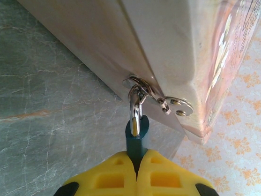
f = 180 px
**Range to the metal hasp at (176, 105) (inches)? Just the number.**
3.3

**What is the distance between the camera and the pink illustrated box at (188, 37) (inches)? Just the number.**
2.1

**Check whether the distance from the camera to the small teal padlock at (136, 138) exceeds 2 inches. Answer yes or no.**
Yes

